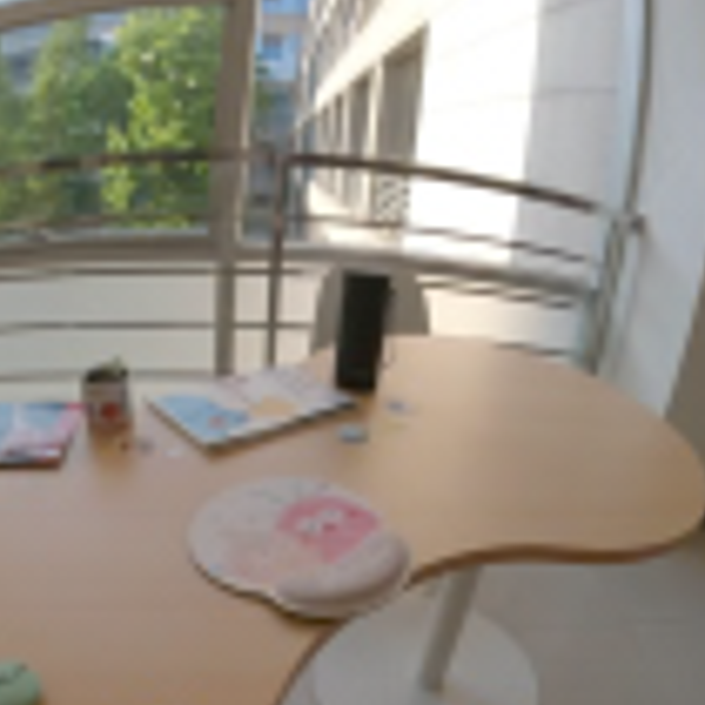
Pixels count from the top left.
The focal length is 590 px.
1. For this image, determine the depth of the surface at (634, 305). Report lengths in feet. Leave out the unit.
7.1
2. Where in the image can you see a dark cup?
(110, 399)
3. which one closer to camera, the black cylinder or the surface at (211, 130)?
black cylinder
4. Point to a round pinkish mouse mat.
(305, 547)
